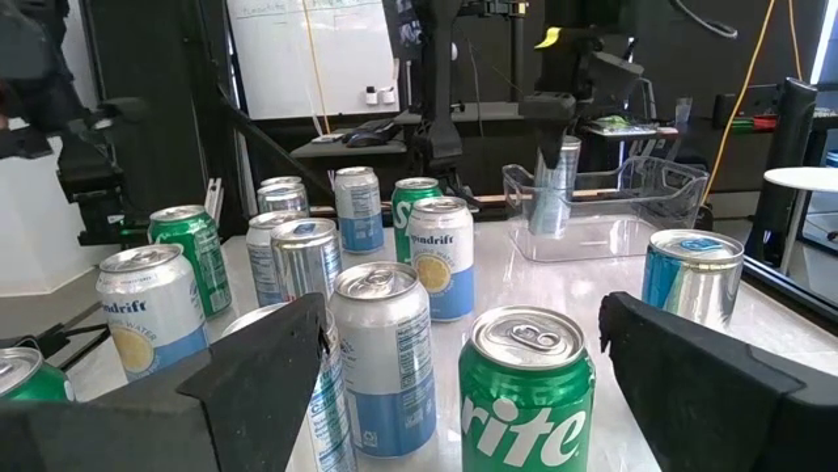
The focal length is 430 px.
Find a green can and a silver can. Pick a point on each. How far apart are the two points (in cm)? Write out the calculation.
Green can: at (525, 361), depth ≈ 18.4 cm
Silver can: at (147, 287), depth ≈ 31.3 cm
Offset in the image plane ≈ 25.1 cm
Depth offset = 31.3 - 18.4 = 12.9 cm
Straight-line distance = √(offset in the image plane² + depth offset²) = √(25.1² + 12.9²) = 28.2 cm
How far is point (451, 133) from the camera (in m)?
0.712
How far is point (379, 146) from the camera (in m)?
1.293
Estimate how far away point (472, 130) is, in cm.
125.4
